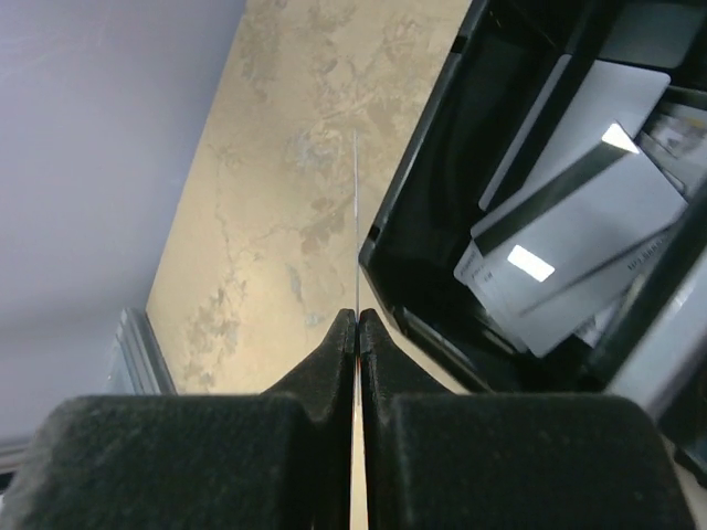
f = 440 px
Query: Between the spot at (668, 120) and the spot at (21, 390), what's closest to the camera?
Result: spot at (668, 120)
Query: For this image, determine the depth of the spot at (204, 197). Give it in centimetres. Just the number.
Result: 53.1
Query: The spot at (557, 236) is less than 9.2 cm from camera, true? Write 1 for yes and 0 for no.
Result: 0
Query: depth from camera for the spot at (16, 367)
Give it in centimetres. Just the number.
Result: 63.8
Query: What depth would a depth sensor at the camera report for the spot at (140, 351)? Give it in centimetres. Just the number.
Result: 64.5
